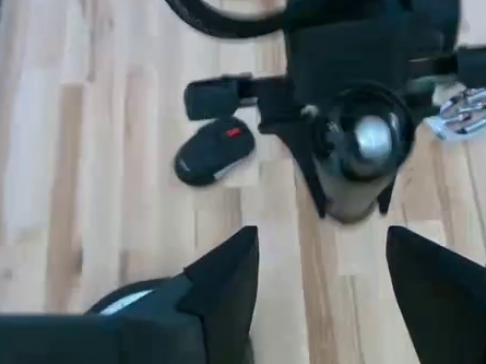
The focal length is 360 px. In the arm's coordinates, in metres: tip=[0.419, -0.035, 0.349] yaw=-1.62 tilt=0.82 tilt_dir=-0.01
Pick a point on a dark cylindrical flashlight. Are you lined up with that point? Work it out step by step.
Dark cylindrical flashlight: at (357, 148)
Spot straight below the gripper: (317, 332)
Offset right in the image: about 0.016 m
Offset up in the image: about 0.050 m
Image right, in the arm's axes = (cos(yaw), sin(yaw)) = (cos(-1.62), sin(-1.62)) = (-0.049, -0.999)
Image up, in the arm's axes = (-sin(yaw), cos(yaw)) = (0.999, -0.049)
Move = offset right * image right + offset up * image up = 0.016 * (-0.049, -0.999) + 0.050 * (0.999, -0.049) = (0.049, -0.018) m
Goal = tip + move = (0.419, -0.035) + (0.049, -0.018) = (0.468, -0.053) m
Distance to move = sqrt(0.049^2 + (-0.018)^2) = 0.052 m
Lined up (within 0.02 m)? 0.052 >= 0.02, so no
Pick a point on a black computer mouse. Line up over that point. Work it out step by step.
Black computer mouse: at (215, 153)
Spot straight below the gripper: (317, 332)
Offset right in the image: about -0.121 m
Offset up in the image: about 0.200 m
Image right, in the arm's axes = (cos(yaw), sin(yaw)) = (cos(-1.62), sin(-1.62)) = (-0.049, -0.999)
Image up, in the arm's axes = (-sin(yaw), cos(yaw)) = (0.999, -0.049)
Move = offset right * image right + offset up * image up = -0.121 * (-0.049, -0.999) + 0.200 * (0.999, -0.049) = (0.206, 0.111) m
Goal = tip + move = (0.419, -0.035) + (0.206, 0.111) = (0.625, 0.076) m
Distance to move = sqrt(0.206^2 + 0.111^2) = 0.234 m
Lined up already (within 0.02 m)? 0.234 >= 0.02, so no
